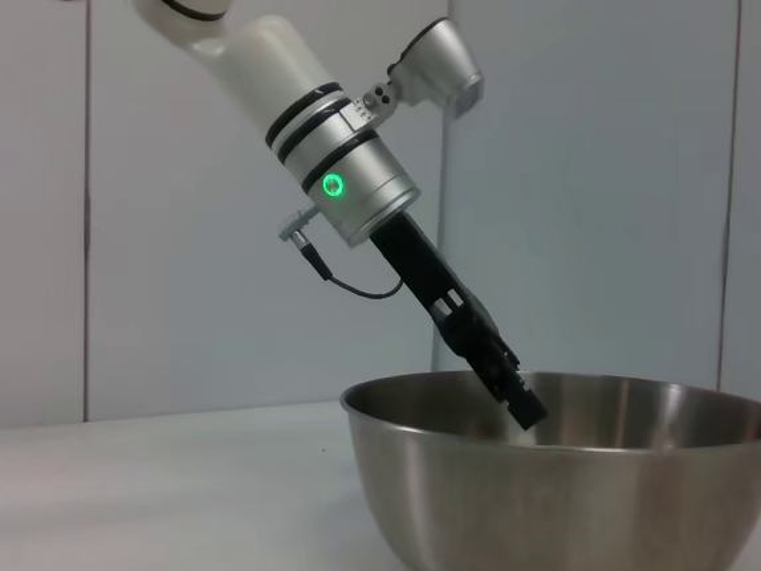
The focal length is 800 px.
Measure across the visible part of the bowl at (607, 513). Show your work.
Actual size ≈ 18.8 cm
Opposite edges: (364, 488), (760, 508)
Apparent size = √((760 - 364)² + (508 - 488)²) = 397 px
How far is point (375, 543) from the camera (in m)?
0.486
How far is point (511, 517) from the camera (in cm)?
34.6
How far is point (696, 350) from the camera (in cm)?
74.0
